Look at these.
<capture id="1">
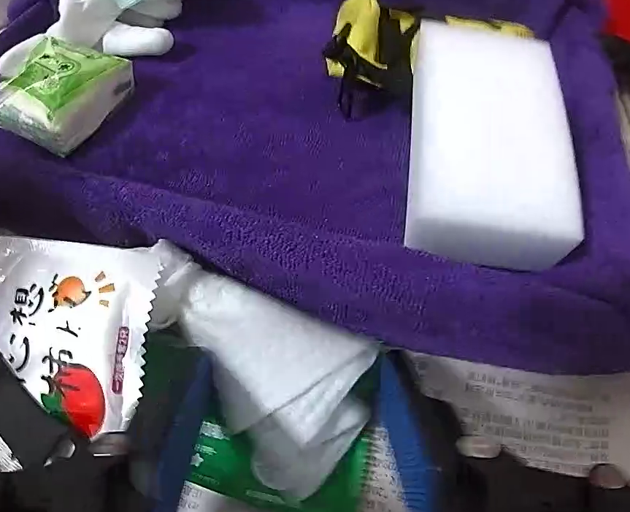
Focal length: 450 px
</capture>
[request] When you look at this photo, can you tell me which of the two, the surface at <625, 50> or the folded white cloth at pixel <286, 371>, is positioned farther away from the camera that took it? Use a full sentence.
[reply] In this photo, of the surface at <625, 50> and the folded white cloth at pixel <286, 371>, the more distant one is the surface at <625, 50>.
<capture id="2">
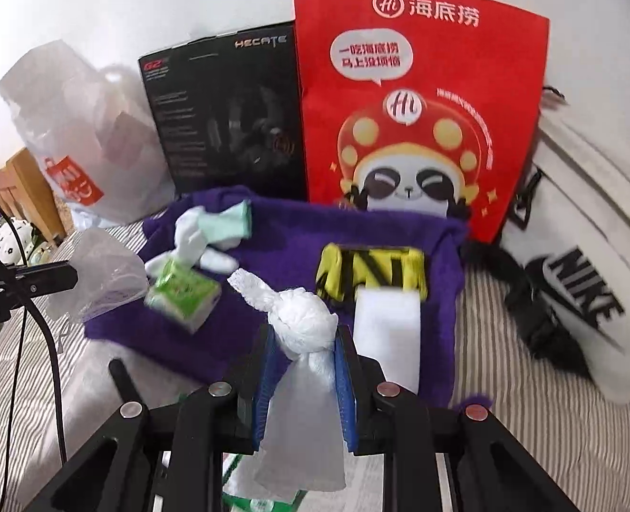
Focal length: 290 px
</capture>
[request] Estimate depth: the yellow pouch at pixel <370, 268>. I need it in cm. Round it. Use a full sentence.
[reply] The yellow pouch at pixel <370, 268> is at a depth of 27cm.
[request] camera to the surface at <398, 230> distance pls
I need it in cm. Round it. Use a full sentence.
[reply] The picture puts the surface at <398, 230> at a depth of 30cm.
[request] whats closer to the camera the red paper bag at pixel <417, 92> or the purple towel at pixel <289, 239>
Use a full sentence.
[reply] Depth-wise, of the red paper bag at pixel <417, 92> and the purple towel at pixel <289, 239>, the nearer is the red paper bag.
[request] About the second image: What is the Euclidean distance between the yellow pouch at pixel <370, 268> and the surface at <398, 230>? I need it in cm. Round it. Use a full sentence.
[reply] The direct distance between the yellow pouch at pixel <370, 268> and the surface at <398, 230> works out to 6cm.
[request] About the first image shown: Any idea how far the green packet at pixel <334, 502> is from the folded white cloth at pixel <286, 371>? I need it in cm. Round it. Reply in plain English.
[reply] Straight-line distance, the green packet at pixel <334, 502> to the folded white cloth at pixel <286, 371>: 4cm.
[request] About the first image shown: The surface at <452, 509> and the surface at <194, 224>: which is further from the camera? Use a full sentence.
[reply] Of the surface at <452, 509> and the surface at <194, 224>, the camera is farther from the surface at <194, 224>.
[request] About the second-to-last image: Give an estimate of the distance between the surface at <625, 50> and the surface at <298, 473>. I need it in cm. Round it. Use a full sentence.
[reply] The surface at <625, 50> and the surface at <298, 473> are 28cm apart.
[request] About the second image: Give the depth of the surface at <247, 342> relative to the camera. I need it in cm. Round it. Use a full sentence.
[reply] The distance between the camera and the surface at <247, 342> comes out to 25cm.
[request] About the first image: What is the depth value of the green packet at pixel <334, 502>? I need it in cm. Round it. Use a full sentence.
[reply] The green packet at pixel <334, 502> appears at a camera distance of 11cm.
